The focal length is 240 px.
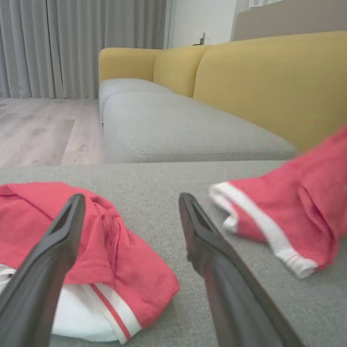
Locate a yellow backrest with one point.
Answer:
(296, 82)

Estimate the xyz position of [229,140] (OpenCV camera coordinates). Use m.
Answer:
(0.160, -0.097, 0.732)

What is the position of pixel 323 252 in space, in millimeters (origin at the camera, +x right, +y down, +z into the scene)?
(147, 78, 254)

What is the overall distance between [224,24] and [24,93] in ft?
8.977

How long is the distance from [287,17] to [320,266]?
58.22 inches

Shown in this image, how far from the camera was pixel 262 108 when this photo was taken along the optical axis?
102.0cm

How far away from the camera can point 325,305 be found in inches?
8.77

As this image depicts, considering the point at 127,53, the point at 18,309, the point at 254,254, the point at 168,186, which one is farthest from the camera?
the point at 127,53

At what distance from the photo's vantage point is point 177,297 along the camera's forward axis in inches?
7.60

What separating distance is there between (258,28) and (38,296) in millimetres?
1828

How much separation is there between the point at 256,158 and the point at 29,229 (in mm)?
632

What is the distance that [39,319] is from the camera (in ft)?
0.195

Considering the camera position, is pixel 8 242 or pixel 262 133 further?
pixel 262 133

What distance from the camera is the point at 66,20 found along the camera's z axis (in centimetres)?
290.3

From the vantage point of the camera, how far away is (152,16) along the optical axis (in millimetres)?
3240

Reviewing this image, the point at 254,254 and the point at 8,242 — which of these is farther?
the point at 254,254

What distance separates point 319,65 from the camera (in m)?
0.795

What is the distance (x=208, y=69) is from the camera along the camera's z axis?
1.484 meters
